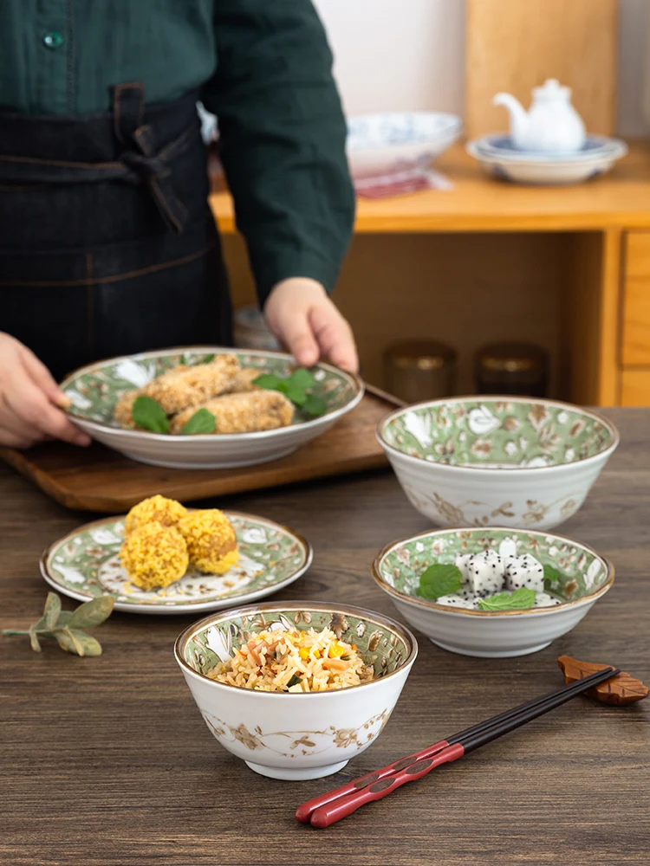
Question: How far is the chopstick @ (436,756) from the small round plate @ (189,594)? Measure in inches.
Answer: 8.4

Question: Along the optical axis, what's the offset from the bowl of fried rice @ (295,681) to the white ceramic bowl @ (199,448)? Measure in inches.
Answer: 13.1

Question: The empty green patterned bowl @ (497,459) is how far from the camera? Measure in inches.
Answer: 46.1

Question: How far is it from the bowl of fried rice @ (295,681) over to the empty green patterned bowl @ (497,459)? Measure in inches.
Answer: 14.2

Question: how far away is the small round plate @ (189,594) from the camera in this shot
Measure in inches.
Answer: 39.8

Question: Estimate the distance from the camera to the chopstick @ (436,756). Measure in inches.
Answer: 33.8

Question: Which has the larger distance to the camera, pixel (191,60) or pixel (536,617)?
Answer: pixel (191,60)

